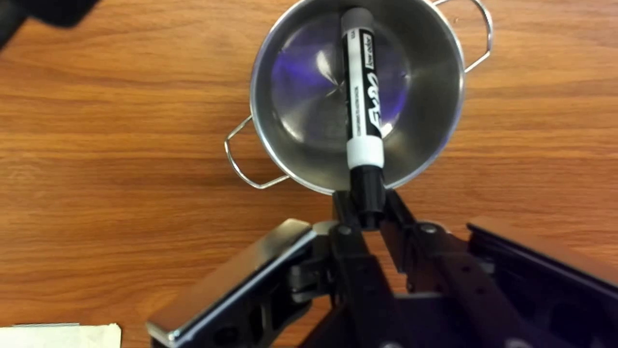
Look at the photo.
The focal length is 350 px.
How far from the camera would you say the marker at x=360, y=92 is (centimeters)? Roughly is fine.
=> 17 cm
Tell me how far into the scene the spot at x=229, y=209 sits, measured from the camera. Use centimeters. Roughly is fine.
=> 25 cm
What is the distance between the camera and the spot at x=586, y=97 (centimeters)? Roughly is fine.
=> 23 cm
Depth to the spot at x=389, y=126, please. Use centimeters. Roughly is fine.
=> 21 cm
Compare the depth of the spot at x=423, y=110 and the spot at x=105, y=68. Which is farther?
=> the spot at x=105, y=68
